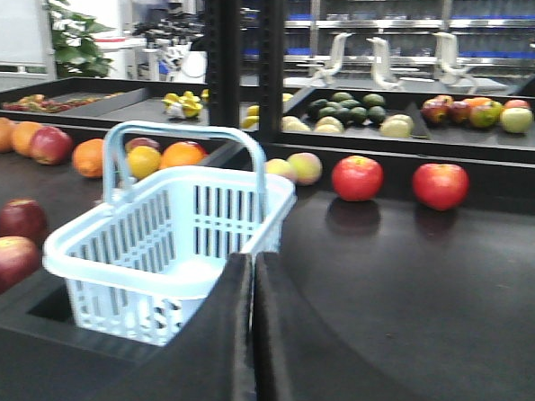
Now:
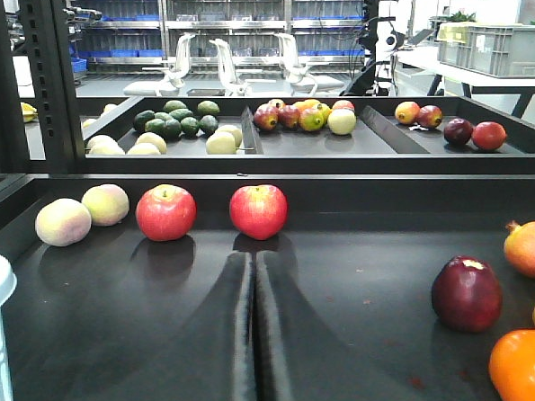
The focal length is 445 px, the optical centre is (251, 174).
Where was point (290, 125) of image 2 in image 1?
[459, 120]
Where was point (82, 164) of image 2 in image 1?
[280, 136]
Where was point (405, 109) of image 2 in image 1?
out of view
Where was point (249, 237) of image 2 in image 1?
[429, 208]
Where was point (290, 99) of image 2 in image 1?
[459, 96]
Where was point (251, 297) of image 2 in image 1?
on the gripper
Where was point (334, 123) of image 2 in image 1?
[507, 121]
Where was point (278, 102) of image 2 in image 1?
[446, 98]
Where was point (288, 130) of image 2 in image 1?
[455, 126]
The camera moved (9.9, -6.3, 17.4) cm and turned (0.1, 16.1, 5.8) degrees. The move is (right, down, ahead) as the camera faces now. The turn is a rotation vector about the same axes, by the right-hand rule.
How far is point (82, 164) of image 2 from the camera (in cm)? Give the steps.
Match in image 1: (280, 136)
Lens distortion: small
Corrected for the turn = (280, 136) rotated by (-0.1, -16.1, -5.8) degrees = (150, 140)
Disparity in x = 150 − 82 = 68 px
Pixels from centre = 150 − 251 = -101 px
Depth = (focal length × move right − pixels from centre × move ahead) / disparity = (445 × 9.9 − (-101) × 17.4) / 68 = (4405.5 − (-1757.4)) / 68 = 6162.9 / 68 = 90.6 cm
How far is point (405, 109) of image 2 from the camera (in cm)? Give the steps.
Match in image 1: out of view, so can't triangulate
Estimated depth ≈ 144.9 cm
